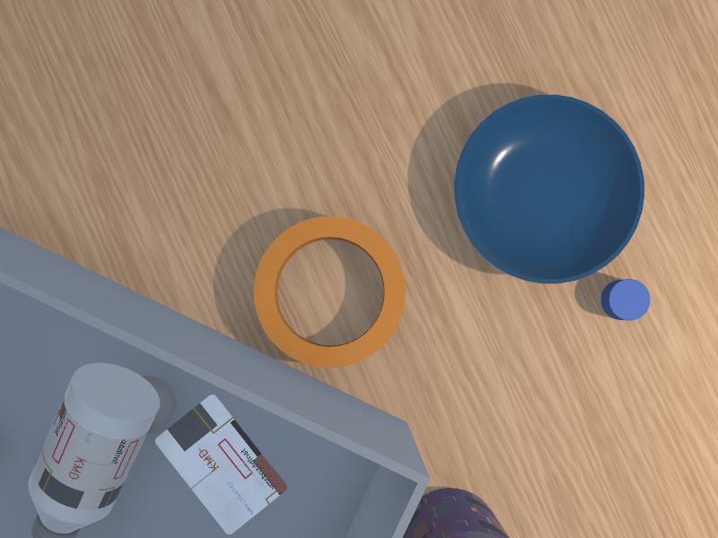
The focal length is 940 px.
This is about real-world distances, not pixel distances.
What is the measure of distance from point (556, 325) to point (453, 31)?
0.224 meters

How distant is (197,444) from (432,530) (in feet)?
0.626

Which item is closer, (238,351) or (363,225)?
(238,351)

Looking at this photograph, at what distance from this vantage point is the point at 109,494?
23.61 inches

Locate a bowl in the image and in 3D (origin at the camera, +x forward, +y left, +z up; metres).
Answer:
(549, 188), at (0.668, -0.136, 0.057)

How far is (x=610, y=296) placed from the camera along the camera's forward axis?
25.45 inches

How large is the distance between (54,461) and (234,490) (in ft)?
0.436

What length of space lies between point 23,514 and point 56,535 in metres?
0.057

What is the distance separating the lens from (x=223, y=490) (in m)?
0.660

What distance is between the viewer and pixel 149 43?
67.7cm

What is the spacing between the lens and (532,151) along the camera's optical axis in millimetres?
669

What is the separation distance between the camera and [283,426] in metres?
0.662

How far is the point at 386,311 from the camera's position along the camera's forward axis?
64.5 cm

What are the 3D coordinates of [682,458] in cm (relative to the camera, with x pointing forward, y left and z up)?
(66.4, -22.9, -13.5)

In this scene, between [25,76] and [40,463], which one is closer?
[40,463]

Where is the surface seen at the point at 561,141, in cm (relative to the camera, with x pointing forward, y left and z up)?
(66.8, -14.4, 9.1)

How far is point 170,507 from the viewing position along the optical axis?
66.0 cm
